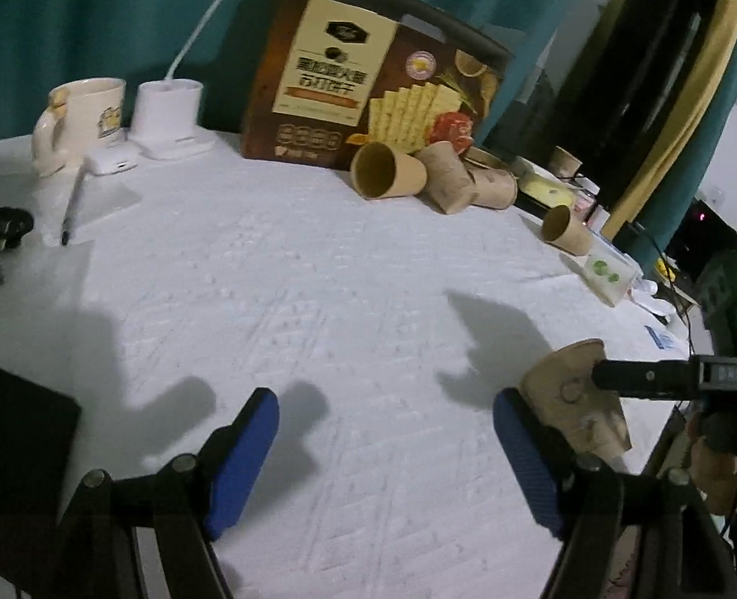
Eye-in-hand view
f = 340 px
**I want to know how far the surface at [210, 34] is from the camera. [mm]**
327

**How far is the surface at [127, 165] from me, looking through this camera? [mm]**
270

**Depth to the surface at [440, 25], please. [mm]**
324

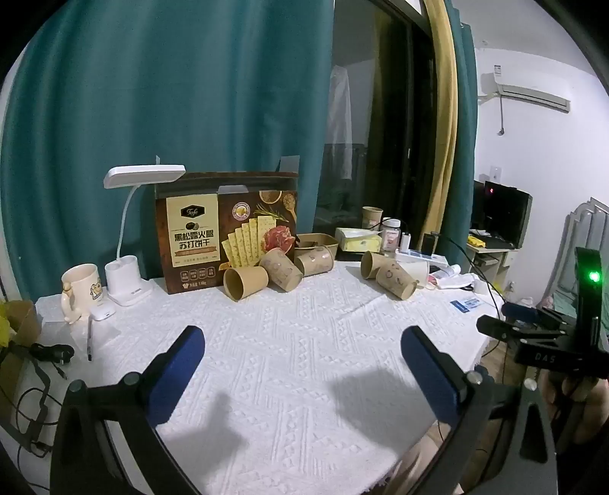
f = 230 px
**I want to know how far the surface at [329, 212] is from the camera. [mm]**
1533

**How far is the surface at [410, 439] from me, looking through this camera? [mm]**
204

**Depth to the surface at [345, 79], please. [mm]**
1249

